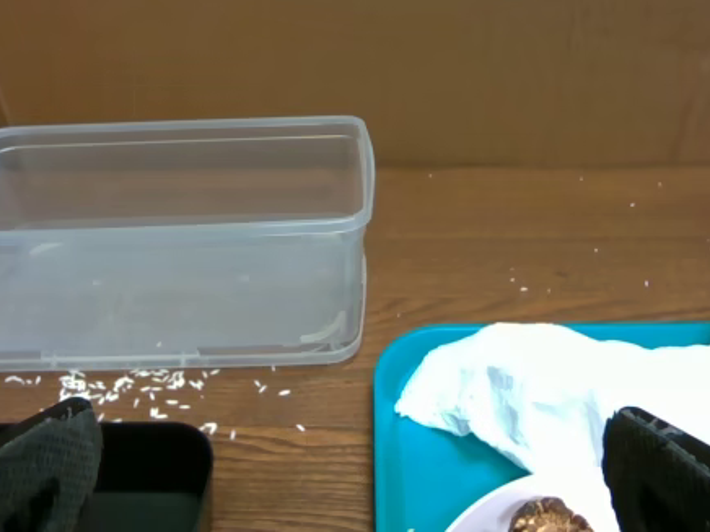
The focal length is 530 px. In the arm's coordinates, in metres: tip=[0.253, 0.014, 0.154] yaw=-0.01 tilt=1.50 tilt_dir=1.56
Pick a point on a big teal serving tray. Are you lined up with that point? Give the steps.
Big teal serving tray: pixel (438, 467)
Spot straight below the gripper: below the image
Error right in the image: about 0.041 m
Error up in the image: about 0.109 m
Image right, in the arm's axes = (cos(yaw), sin(yaw)) = (cos(-0.01), sin(-0.01)) = (1.000, -0.010)
Image up, in the arm's axes = (-sin(yaw), cos(yaw)) = (0.010, 1.000)
Move = error right * image right + error up * image up = 0.041 * (1.000, -0.010) + 0.109 * (0.010, 1.000) = (0.042, 0.109) m
New position = tip + move = (0.253, 0.014) + (0.042, 0.109) = (0.295, 0.123) m
Distance to move = sqrt(0.042^2 + 0.109^2) = 0.117 m
Lined up (within 0.02 m)? 0.117 >= 0.02, so no
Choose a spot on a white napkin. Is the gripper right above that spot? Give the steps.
White napkin: pixel (525, 386)
Spot straight below the gripper: below the image
Error right in the image: about 0.084 m
Error up in the image: about 0.126 m
Image right, in the arm's axes = (cos(yaw), sin(yaw)) = (cos(-0.01), sin(-0.01)) = (1.000, -0.010)
Image up, in the arm's axes = (-sin(yaw), cos(yaw)) = (0.010, 1.000)
Move = error right * image right + error up * image up = 0.084 * (1.000, -0.010) + 0.126 * (0.010, 1.000) = (0.085, 0.125) m
New position = tip + move = (0.253, 0.014) + (0.085, 0.125) = (0.338, 0.139) m
Distance to move = sqrt(0.085^2 + 0.125^2) = 0.151 m
Lined up (within 0.02 m)? 0.151 >= 0.02, so no
